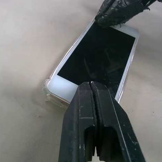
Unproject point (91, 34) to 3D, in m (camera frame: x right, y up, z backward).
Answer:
(0.011, 0.050, -0.144)

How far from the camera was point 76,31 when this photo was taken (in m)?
0.15

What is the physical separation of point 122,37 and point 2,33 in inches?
4.97

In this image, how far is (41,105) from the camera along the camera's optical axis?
0.326 feet

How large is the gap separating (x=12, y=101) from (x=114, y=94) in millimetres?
80

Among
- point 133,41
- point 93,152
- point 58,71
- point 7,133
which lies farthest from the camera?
point 133,41

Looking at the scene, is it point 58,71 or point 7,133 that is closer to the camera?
point 7,133

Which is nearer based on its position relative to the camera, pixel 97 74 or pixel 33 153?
pixel 33 153

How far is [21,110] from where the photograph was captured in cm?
9.5

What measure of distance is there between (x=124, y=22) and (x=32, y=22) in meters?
0.10

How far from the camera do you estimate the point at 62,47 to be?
131 mm

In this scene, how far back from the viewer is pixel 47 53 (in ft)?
0.41

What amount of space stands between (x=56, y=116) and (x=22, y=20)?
4.52 inches

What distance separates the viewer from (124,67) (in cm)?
13.1

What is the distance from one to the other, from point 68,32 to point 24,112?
95 mm

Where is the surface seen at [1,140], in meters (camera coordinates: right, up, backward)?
(-0.051, -0.038, -0.083)

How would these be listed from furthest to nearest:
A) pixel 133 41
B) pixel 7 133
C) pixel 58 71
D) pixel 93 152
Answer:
pixel 133 41
pixel 58 71
pixel 7 133
pixel 93 152

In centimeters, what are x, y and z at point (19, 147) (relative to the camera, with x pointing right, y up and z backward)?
(-3.9, -4.2, -8.2)

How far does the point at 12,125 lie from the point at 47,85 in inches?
1.45

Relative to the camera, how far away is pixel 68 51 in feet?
0.43

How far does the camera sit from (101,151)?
0.06 metres

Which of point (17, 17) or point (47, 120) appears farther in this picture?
point (17, 17)

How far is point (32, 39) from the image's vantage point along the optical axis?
0.13m
